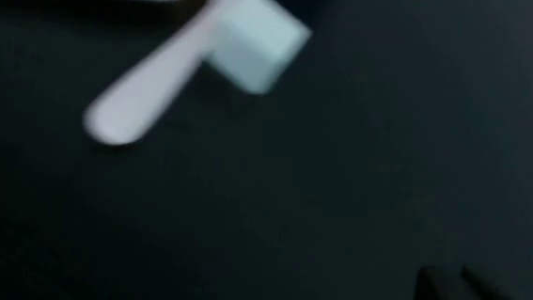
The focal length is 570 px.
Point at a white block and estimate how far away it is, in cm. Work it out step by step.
Location: (258, 38)
Edge pixels: (227, 77), (281, 7)
Size in pixels = √((281 - 227)² + (77 - 7)²) = 88 px
Actual size ≈ 4.2 cm
Distance from the camera = focal length · actual size / size in pixels = 570 · 4.2 / 88 = 27.2 cm
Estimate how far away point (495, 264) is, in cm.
29.0
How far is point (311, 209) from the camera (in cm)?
26.5
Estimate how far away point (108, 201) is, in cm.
23.2
